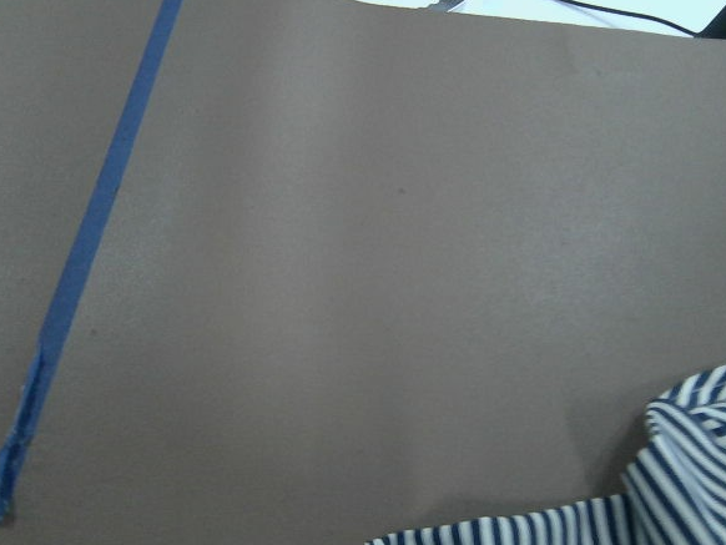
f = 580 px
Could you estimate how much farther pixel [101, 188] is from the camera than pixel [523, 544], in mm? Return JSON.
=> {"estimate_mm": 58}
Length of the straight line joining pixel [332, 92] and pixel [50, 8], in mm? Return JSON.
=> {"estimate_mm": 149}
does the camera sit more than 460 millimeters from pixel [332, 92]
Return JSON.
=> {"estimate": false}
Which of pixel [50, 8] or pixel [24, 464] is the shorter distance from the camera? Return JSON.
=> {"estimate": "pixel [24, 464]"}
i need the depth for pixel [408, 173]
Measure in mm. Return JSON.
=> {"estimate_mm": 251}
